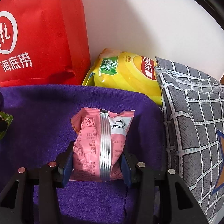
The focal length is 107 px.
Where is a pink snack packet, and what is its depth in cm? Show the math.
Location: (99, 144)
Endpoints: (74, 143), (124, 147)
Size in pixels = √((124 - 74)² + (147 - 143)²) = 50 px
Physical size ≈ 4.5 cm
Distance from the camera = focal length × physical size / size in pixels = 107 × 4.5 / 50 = 9.6 cm
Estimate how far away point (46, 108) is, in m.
0.169
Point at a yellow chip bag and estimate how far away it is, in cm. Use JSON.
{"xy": [129, 74], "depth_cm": 15.6}
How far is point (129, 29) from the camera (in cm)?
15.7
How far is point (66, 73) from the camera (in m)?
0.140
